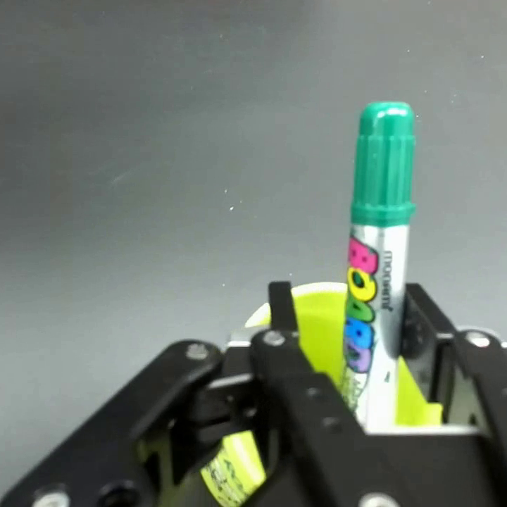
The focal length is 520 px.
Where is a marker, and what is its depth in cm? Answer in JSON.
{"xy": [382, 208], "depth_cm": 14.8}
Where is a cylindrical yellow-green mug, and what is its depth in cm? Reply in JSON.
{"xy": [235, 458], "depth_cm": 16.6}
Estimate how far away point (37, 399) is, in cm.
24.1
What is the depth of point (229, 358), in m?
0.13
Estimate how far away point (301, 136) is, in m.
0.35
